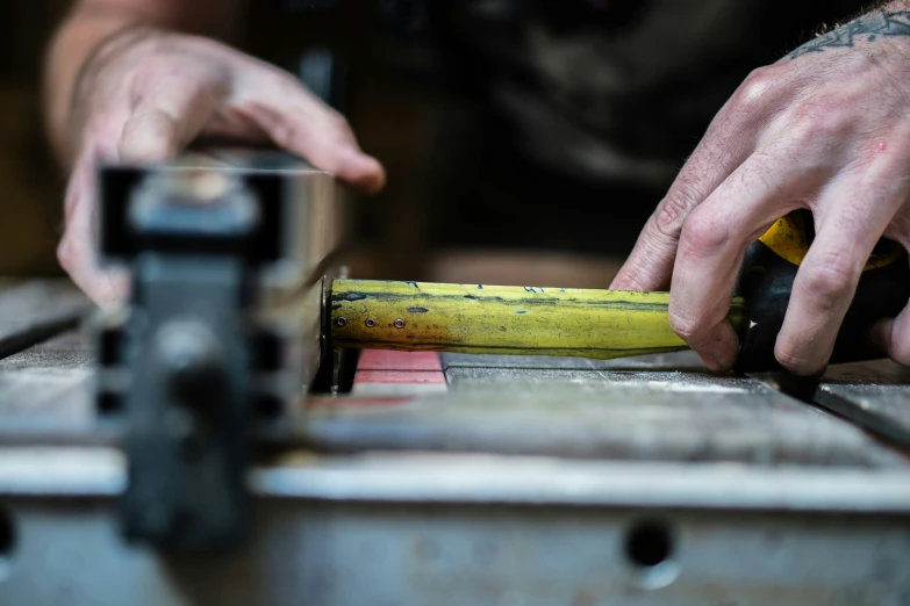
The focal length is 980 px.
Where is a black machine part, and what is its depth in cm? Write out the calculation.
Pixel: (186, 348)
Edge pixels: (186, 171), (186, 547)
Apparent size = 547 - 171 = 376 px
Actual size ≈ 13.0 cm
Distance = focal length * actual size / apparent size = 980 * 13.0 / 376 = 33.9 cm
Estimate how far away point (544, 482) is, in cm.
35.5
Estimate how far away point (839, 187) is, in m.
0.47
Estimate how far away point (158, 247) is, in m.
0.34
